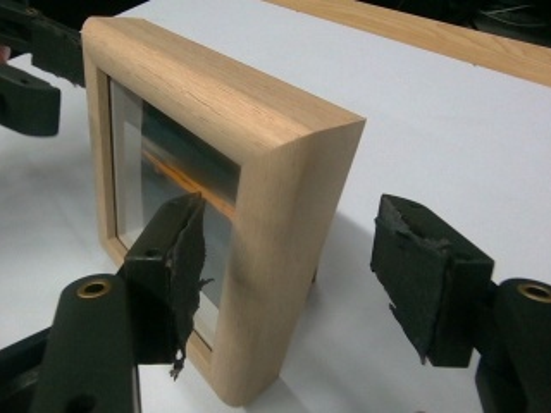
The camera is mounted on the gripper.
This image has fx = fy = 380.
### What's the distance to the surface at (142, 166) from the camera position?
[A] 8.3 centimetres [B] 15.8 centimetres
B

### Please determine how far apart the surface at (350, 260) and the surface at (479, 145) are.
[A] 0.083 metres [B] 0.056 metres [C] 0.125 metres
C

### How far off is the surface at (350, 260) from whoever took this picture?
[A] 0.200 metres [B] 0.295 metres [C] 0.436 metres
A

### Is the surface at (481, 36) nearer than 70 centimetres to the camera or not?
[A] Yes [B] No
A

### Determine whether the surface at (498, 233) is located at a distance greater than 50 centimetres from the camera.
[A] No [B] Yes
A

